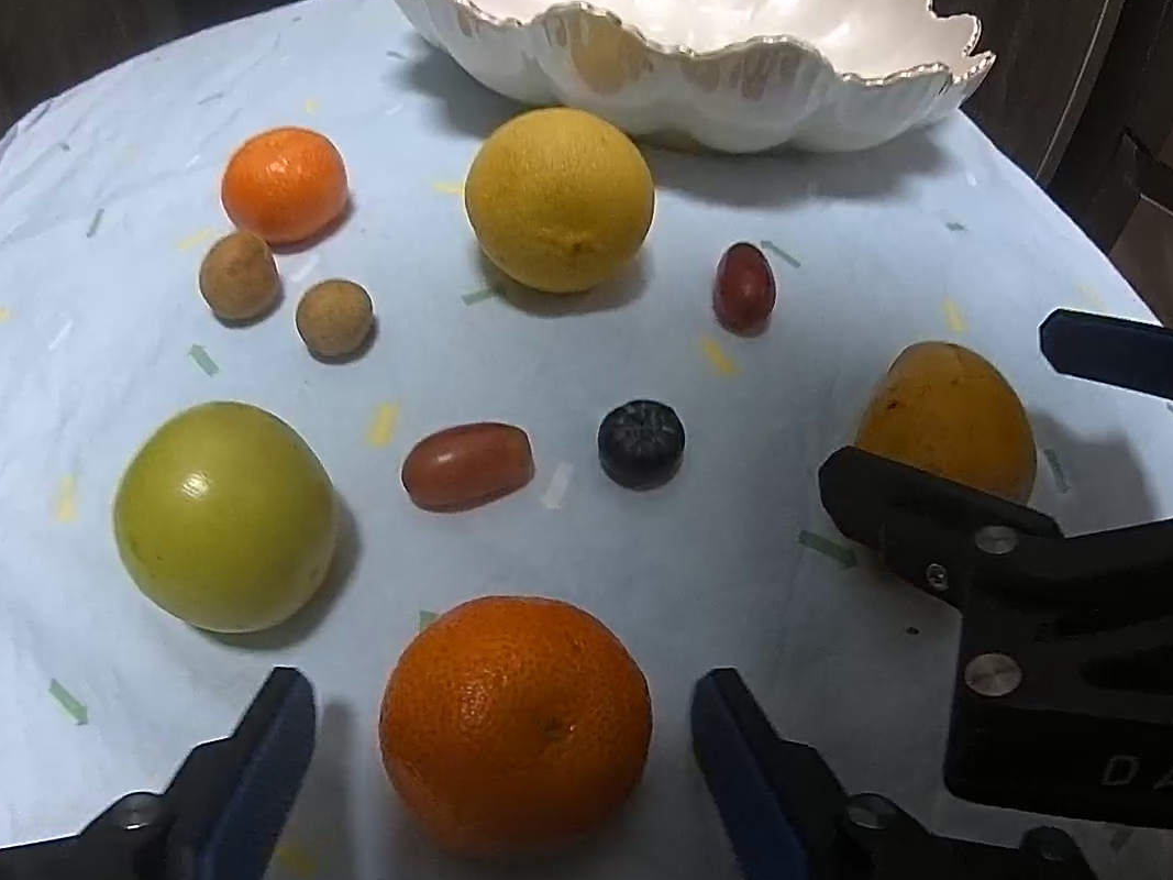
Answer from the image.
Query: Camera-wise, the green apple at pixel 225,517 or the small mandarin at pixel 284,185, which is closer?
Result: the green apple
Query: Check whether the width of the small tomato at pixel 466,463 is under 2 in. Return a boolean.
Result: true
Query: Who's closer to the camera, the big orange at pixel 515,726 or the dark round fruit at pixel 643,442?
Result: the big orange
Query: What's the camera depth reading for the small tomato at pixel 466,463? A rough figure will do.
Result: roughly 6 in
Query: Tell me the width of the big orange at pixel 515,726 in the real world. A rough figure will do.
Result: roughly 2 in
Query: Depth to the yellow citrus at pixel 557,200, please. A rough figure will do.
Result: roughly 6 in
